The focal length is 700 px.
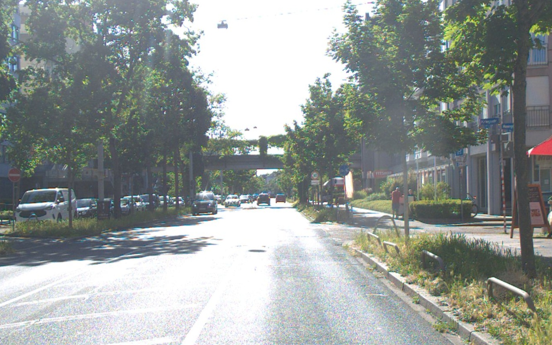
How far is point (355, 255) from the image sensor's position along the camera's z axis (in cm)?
1730

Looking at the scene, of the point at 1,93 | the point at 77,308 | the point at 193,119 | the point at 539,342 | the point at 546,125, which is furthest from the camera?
the point at 193,119

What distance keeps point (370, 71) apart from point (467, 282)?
751 cm

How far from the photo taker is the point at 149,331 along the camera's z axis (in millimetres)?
7983

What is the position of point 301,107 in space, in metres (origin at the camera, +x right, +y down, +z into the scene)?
(1.70, -4.20, 47.23)

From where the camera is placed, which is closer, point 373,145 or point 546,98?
point 373,145

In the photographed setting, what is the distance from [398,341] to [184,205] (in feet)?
210

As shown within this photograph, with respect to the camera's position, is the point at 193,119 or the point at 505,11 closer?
the point at 505,11

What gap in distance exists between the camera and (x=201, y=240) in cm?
2300

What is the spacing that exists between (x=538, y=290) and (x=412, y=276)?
12.0 feet

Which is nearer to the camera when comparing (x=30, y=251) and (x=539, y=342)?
(x=539, y=342)

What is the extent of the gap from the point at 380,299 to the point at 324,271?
353 cm

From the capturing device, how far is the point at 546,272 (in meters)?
9.15

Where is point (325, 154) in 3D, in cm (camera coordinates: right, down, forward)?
(286, -97, 4064)

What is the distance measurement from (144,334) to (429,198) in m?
30.9

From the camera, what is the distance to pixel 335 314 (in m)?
9.18

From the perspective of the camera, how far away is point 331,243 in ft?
68.8

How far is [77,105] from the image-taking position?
32967 millimetres

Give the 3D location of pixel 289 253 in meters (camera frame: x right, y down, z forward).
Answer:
(0.34, 1.99, 18.06)

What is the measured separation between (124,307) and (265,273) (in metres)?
4.55

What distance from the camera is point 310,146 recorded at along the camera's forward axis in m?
45.5

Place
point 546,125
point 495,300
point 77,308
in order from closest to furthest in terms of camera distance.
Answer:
point 495,300 < point 77,308 < point 546,125

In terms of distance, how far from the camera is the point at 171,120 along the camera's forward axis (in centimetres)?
4997
